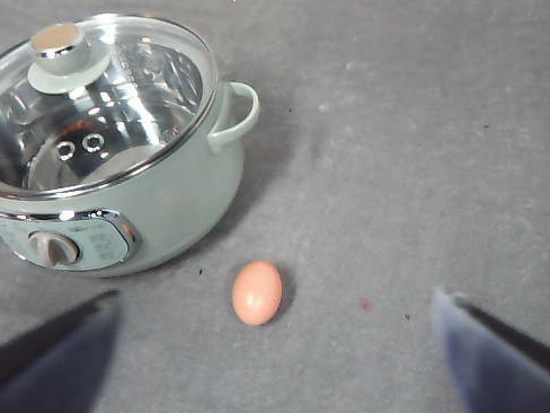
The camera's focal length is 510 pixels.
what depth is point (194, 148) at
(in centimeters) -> 42.2 cm from the camera.
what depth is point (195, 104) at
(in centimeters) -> 49.4 cm from the camera.
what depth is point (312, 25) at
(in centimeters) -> 71.0 cm from the camera.
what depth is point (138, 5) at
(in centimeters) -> 79.8 cm from the camera.
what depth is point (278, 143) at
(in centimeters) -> 57.9 cm from the camera.
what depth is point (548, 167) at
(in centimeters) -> 50.8 cm from the camera.
